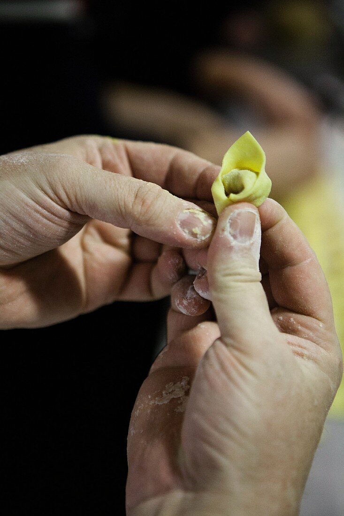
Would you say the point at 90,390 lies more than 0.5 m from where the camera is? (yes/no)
No
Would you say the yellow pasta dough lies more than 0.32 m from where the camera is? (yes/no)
No
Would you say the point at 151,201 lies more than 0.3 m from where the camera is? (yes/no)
No
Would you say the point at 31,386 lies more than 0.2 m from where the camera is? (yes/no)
Yes
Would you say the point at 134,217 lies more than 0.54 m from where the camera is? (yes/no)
No
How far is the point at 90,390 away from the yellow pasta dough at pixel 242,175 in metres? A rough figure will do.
0.17 m
